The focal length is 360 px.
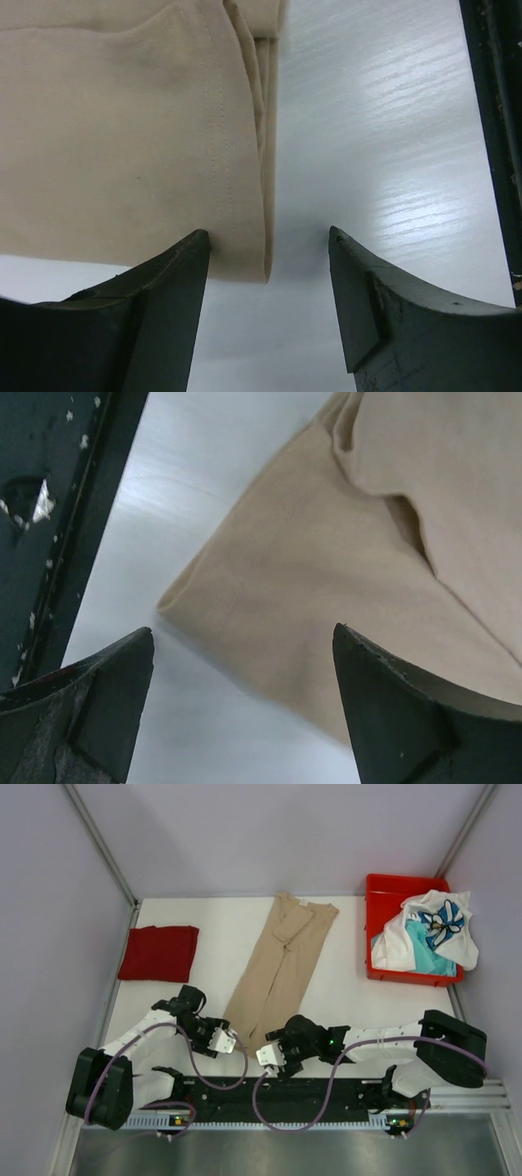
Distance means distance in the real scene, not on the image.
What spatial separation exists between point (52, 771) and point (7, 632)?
8.0cm

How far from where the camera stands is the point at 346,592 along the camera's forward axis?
0.18m

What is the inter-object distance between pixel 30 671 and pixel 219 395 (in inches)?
5.24

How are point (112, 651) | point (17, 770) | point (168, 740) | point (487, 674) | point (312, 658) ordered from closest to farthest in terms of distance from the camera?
point (17, 770) < point (112, 651) < point (168, 740) < point (312, 658) < point (487, 674)

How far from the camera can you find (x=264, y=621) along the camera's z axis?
16.6 centimetres

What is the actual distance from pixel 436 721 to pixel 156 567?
0.11 m

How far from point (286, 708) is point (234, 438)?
0.419 ft

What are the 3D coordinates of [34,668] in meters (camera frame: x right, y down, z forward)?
(-0.087, 0.031, 0.133)

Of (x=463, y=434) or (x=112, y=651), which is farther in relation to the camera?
(x=463, y=434)

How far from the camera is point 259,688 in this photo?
0.17 metres

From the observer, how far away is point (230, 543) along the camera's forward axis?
155 mm

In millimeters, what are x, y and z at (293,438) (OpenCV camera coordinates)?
(14, -68, 161)

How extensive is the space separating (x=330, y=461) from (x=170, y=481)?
75 mm

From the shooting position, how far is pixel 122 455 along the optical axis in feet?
0.45

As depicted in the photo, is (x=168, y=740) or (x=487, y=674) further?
(x=487, y=674)

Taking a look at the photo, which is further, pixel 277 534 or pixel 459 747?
pixel 277 534

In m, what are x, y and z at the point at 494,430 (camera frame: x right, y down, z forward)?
(0.133, -0.089, 0.204)

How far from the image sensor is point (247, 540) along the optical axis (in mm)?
158

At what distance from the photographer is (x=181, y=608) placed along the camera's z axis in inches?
5.94

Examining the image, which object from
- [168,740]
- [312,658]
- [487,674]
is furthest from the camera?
[487,674]

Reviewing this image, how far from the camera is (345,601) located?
18.0 cm

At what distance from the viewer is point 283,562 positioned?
0.17 meters

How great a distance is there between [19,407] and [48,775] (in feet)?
0.40
